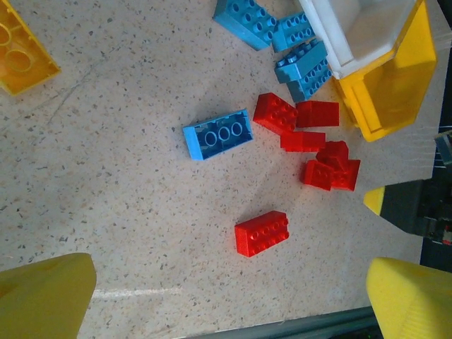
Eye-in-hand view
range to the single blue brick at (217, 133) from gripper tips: 6.8 inches.
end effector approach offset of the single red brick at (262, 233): 6.4 inches.
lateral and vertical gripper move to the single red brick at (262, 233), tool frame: 1.4 inches right, then 4.8 inches down.
